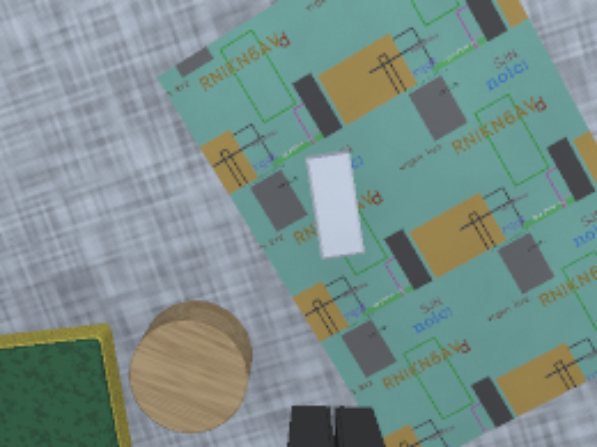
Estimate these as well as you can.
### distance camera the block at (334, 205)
The depth of the block at (334, 205) is 352 millimetres.

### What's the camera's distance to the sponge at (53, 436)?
Measured from the camera, the sponge at (53, 436) is 398 millimetres away.

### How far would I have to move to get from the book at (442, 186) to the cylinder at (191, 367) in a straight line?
The direct distance between the book at (442, 186) and the cylinder at (191, 367) works out to 144 millimetres.

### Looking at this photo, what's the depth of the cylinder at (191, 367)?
The depth of the cylinder at (191, 367) is 383 millimetres.

